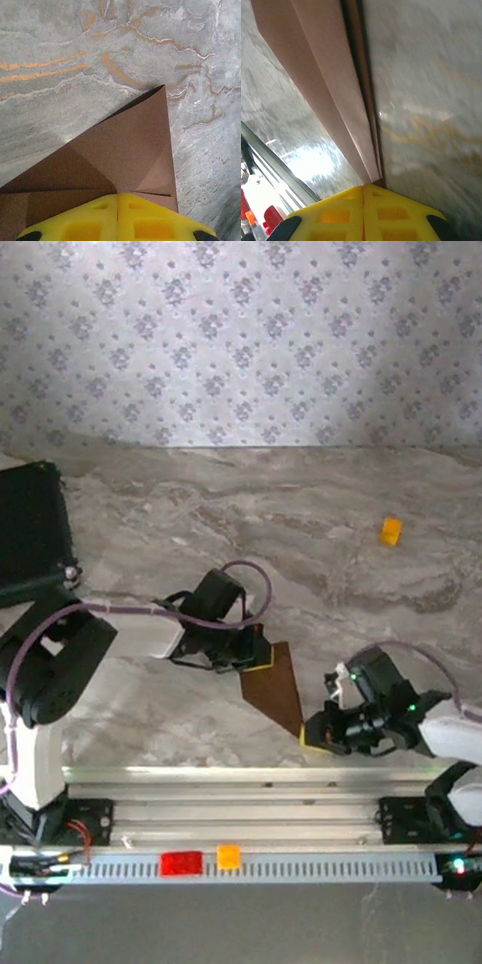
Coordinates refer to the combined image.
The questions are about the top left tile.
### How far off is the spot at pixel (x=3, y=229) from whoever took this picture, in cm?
6.1 cm

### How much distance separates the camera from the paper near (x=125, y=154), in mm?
89 mm

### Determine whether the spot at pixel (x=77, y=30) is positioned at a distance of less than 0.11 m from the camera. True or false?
true

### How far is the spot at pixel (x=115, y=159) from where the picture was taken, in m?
0.086 m

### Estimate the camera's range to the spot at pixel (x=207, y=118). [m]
0.134 m

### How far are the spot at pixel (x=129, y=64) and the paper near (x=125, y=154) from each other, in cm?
3.2 cm

